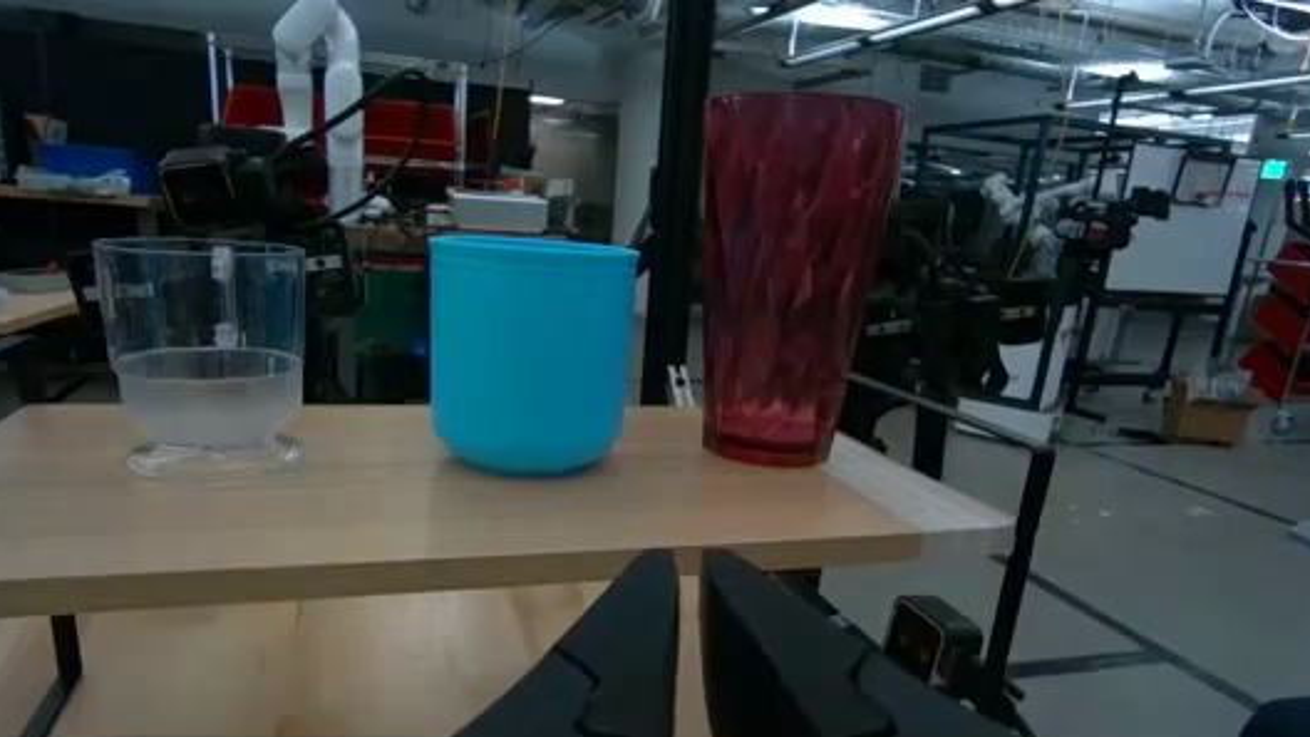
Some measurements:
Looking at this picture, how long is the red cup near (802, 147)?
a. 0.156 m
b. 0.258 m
a.
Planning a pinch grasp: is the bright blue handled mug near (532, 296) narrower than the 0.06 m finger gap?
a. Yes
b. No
b.
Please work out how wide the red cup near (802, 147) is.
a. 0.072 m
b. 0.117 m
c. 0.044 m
a.
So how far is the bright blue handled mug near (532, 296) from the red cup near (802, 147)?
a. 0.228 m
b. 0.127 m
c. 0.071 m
b.
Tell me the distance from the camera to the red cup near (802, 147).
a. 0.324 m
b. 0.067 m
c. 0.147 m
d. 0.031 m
a.
